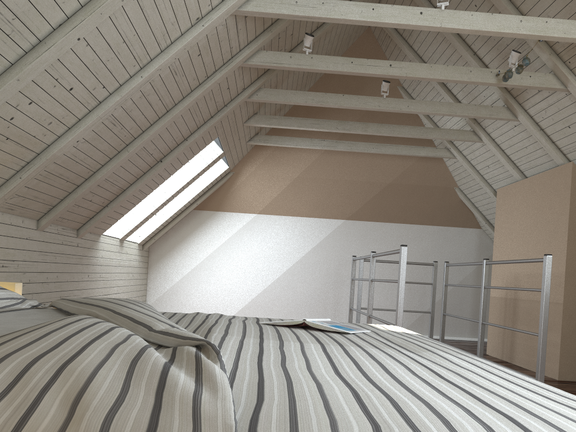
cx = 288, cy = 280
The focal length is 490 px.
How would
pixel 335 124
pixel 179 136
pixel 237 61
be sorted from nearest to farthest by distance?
pixel 237 61, pixel 179 136, pixel 335 124

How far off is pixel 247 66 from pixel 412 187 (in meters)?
2.89

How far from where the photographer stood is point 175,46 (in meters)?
2.29

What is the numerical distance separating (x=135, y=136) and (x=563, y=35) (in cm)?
231

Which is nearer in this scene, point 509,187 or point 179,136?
point 179,136

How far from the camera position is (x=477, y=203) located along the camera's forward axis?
209 inches

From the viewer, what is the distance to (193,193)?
200 inches

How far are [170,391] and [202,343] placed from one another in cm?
29

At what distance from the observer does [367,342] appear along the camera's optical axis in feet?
4.11

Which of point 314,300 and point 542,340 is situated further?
point 314,300

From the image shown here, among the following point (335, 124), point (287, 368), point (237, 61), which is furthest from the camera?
point (335, 124)

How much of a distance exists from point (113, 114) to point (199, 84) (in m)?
0.64

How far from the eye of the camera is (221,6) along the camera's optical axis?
2.29 meters

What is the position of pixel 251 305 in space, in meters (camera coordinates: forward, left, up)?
(5.61, 0.41, -0.28)

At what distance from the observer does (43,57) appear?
1.69m

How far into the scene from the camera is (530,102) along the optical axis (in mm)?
3471

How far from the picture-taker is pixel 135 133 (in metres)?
2.82

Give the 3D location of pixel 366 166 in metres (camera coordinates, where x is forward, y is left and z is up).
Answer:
(5.25, -0.83, 1.20)

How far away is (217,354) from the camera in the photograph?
2.65ft

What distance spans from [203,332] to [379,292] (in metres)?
4.65

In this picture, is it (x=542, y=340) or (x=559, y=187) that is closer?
(x=542, y=340)

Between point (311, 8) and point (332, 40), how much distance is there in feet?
5.80

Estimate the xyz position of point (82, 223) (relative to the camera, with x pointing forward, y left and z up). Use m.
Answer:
(3.43, 1.42, 0.39)
